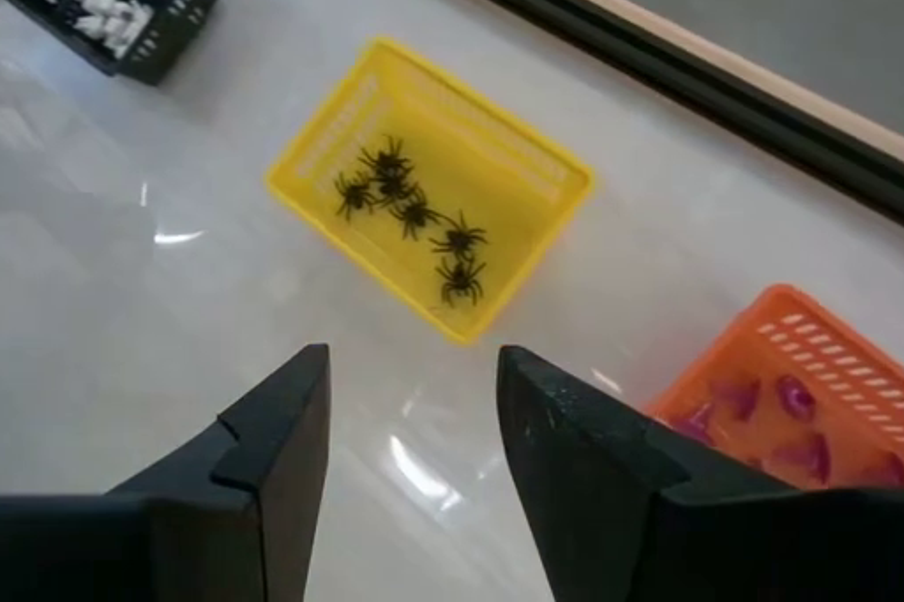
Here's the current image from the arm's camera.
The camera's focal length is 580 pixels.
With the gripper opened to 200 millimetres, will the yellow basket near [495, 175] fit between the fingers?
Yes
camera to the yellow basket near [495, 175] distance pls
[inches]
13.9 inches
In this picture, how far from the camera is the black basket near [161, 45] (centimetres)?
42.0 centimetres
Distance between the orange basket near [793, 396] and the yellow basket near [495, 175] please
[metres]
0.199 metres
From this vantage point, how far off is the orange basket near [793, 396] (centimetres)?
29.7 centimetres
